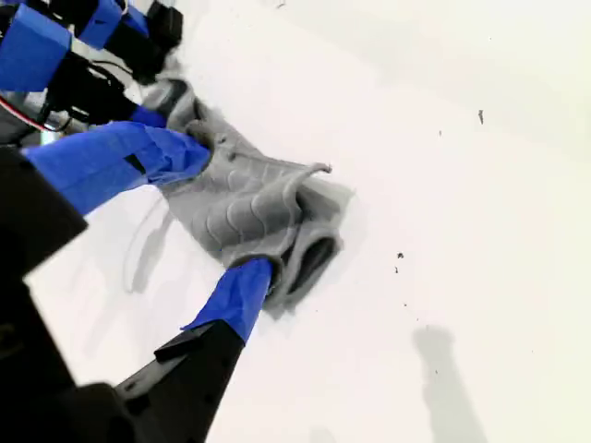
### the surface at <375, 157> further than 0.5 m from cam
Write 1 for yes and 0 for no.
0

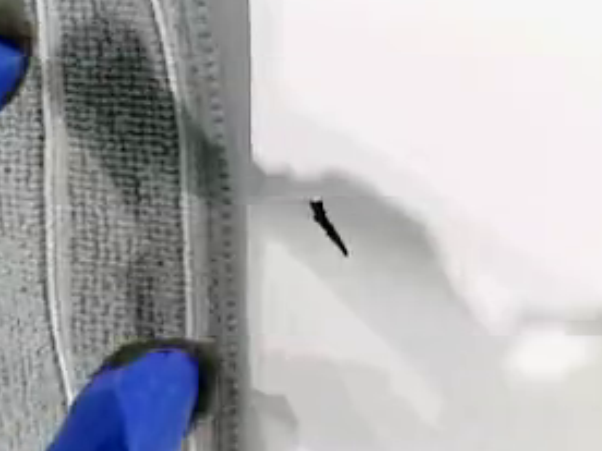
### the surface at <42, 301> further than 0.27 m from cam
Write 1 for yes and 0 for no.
0

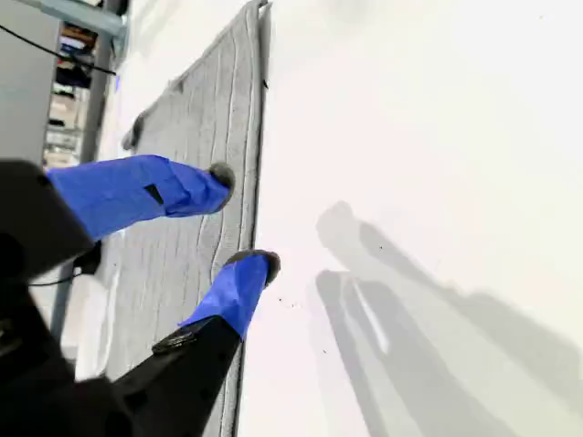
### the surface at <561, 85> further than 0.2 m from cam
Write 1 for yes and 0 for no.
0

